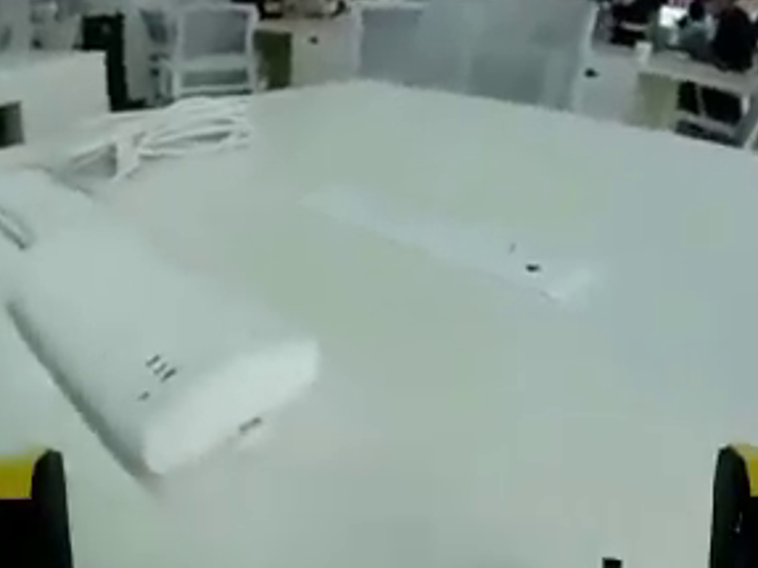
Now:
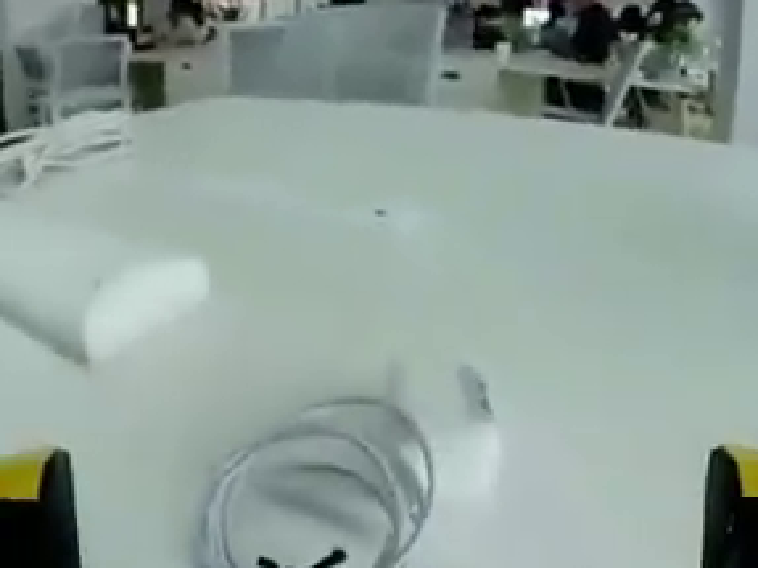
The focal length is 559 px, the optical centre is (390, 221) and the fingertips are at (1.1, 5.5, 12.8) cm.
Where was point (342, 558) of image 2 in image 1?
out of view
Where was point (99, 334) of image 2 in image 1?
[165, 437]
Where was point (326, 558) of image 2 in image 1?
out of view
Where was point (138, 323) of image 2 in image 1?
[220, 420]
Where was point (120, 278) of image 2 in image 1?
[200, 368]
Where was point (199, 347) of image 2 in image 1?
[297, 463]
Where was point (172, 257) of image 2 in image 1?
[273, 333]
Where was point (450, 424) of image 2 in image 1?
out of view
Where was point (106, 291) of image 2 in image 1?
[181, 384]
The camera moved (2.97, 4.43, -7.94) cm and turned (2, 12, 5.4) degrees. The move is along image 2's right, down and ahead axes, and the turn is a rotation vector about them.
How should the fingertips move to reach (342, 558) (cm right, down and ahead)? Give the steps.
Match in image 1: out of view, so can't triangulate
Depth by eye ≈ 14.3 cm
Right of the camera ≈ -1.4 cm
Down from the camera ≈ 10.0 cm
From the fingertips = (right, down, depth) − fingertips = (-1.4, 10.0, 14.3) − (1.1, 5.5, 12.8) = (-2.5, 4.5, 1.5) cm
Between the fingers? no
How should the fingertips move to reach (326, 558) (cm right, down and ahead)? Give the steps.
Match in image 1: out of view, so can't triangulate
Depth by eye ≈ 14.5 cm
Right of the camera ≈ -1.9 cm
Down from the camera ≈ 10.1 cm
From the fingertips = (right, down, depth) − fingertips = (-1.9, 10.1, 14.5) − (1.1, 5.5, 12.8) = (-3.0, 4.6, 1.7) cm
Between the fingers? no
